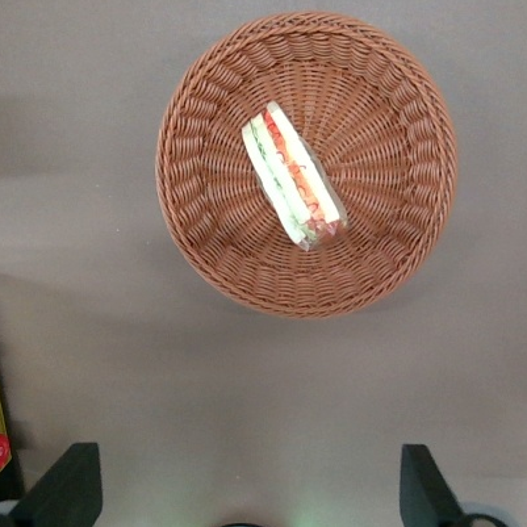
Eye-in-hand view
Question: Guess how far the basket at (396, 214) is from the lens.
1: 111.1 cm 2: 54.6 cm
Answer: 2

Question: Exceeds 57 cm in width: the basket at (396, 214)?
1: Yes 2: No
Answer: 2

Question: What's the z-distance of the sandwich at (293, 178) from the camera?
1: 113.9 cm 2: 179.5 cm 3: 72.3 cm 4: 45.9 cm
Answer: 4

